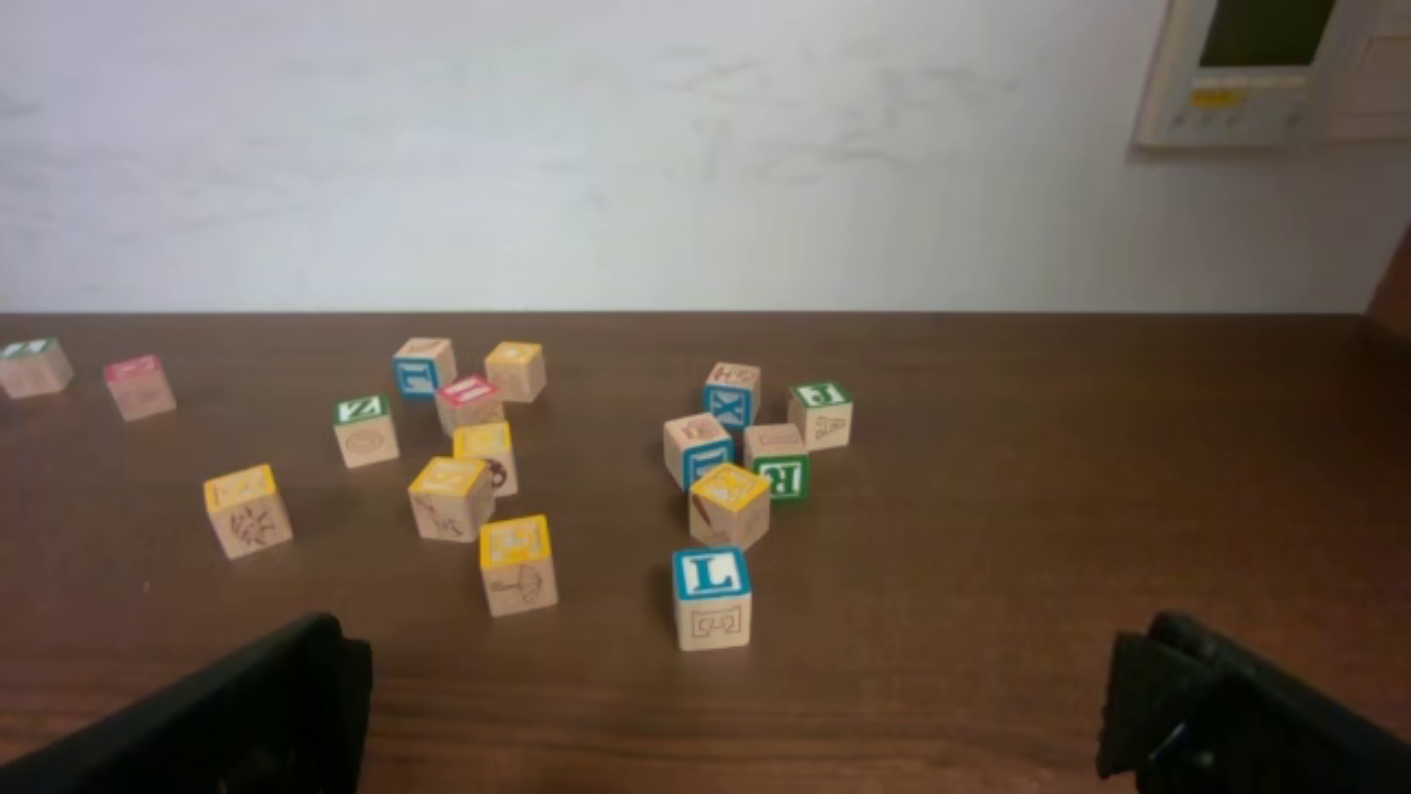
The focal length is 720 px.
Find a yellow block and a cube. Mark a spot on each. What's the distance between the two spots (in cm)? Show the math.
Yellow block: pixel (512, 539), depth ≈ 32.8 cm
Cube: pixel (248, 514), depth ≈ 36.0 cm
Gap in the image plane ≈ 14.3 cm
Depth gap = 36.0 - 32.8 = 3.2 cm
Straight-line distance = √(gap in the image plane² + depth gap²) = √(14.3² + 3.2²) = 14.7 cm
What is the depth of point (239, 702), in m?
0.07
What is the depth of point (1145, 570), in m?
0.35
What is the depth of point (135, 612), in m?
0.33
